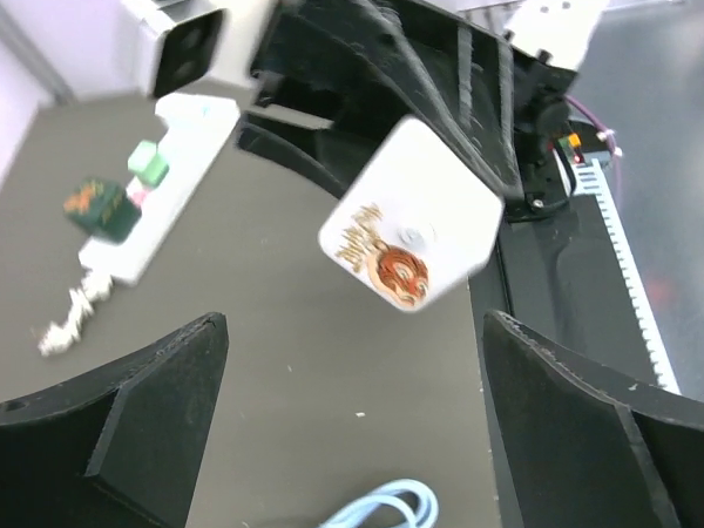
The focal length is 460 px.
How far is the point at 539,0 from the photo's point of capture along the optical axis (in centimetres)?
41.4

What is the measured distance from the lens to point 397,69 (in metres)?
0.188

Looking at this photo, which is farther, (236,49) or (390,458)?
(390,458)

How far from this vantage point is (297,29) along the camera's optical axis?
0.199 m

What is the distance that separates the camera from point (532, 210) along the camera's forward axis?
0.511 metres

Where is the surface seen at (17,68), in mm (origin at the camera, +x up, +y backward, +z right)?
(337, -778, -577)

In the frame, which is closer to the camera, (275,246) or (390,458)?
(390,458)

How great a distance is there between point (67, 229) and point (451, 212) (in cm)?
64.6

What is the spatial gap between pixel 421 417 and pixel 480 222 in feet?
1.007

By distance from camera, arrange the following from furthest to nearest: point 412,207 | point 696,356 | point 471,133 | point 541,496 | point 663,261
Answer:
1. point 663,261
2. point 696,356
3. point 471,133
4. point 412,207
5. point 541,496

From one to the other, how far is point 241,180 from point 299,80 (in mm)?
429

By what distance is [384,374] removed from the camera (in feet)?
1.517

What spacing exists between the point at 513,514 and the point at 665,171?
0.408 m

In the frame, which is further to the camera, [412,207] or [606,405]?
[412,207]

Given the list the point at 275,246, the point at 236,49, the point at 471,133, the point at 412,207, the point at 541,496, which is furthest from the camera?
the point at 275,246

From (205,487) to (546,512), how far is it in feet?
1.367

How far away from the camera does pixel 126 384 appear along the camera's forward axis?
0.290 ft

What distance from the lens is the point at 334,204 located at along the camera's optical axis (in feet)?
1.901

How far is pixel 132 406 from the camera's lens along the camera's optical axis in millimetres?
88

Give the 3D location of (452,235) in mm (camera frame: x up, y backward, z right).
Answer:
(11, -171, 37)

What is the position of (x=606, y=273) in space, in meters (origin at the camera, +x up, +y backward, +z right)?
(-0.010, -0.469, 0.261)

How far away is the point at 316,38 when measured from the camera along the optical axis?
20.3 centimetres

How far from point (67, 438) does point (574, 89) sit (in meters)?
0.685
